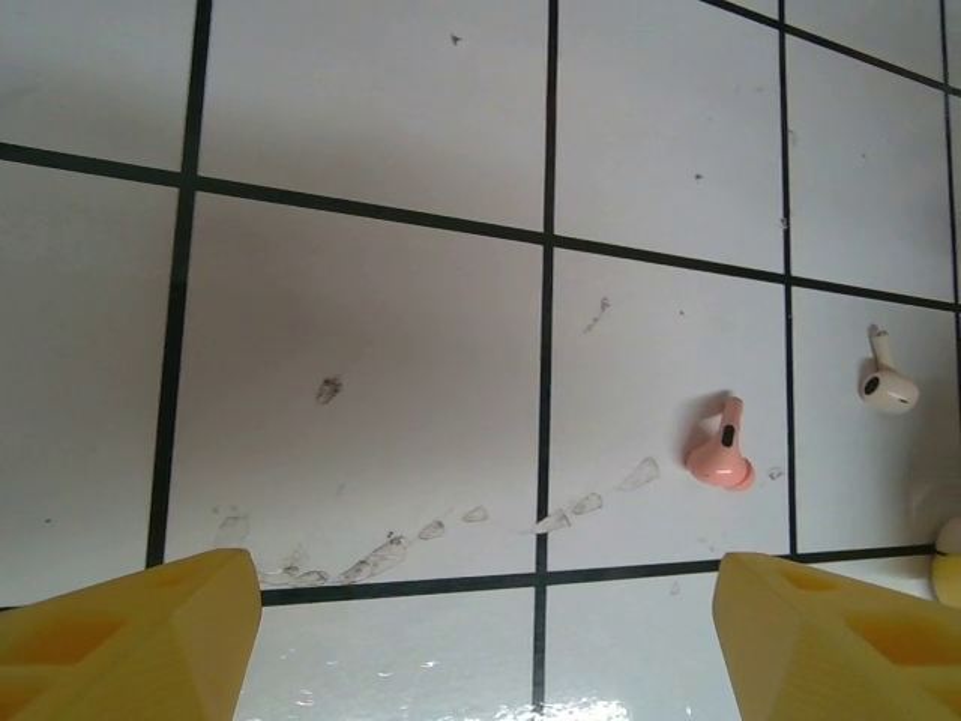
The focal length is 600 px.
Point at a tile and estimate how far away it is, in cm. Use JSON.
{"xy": [406, 104], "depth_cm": 16.7}
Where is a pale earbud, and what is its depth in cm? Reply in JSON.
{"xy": [889, 391], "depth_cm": 22.2}
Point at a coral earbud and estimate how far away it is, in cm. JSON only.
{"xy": [718, 464], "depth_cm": 18.5}
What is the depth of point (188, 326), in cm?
14.2
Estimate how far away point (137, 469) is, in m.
0.136
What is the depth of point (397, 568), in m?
0.156
